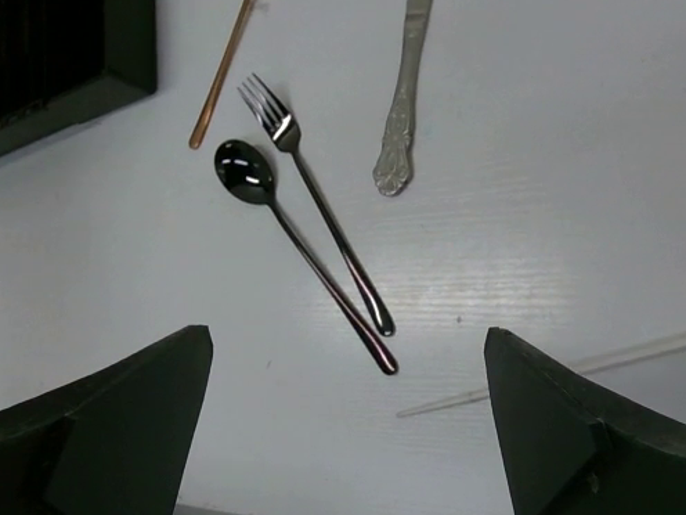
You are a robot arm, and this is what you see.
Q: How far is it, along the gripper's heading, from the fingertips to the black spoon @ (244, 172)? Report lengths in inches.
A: Roughly 8.7 in ahead of the tips.
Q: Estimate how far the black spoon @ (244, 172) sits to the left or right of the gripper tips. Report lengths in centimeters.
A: Should be 8.3 cm to the left.
